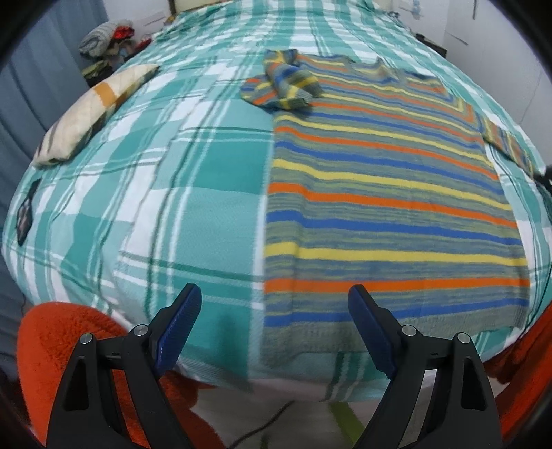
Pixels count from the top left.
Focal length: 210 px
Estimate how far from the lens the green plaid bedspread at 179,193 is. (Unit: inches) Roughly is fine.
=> 8 in.
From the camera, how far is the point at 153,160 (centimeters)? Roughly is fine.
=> 23 cm.
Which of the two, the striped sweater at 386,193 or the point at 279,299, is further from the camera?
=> The striped sweater at 386,193.
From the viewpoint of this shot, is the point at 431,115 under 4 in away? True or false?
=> False.
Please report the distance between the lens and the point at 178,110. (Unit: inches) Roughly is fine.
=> 11 in.
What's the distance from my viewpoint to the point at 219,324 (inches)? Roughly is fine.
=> 6 in.
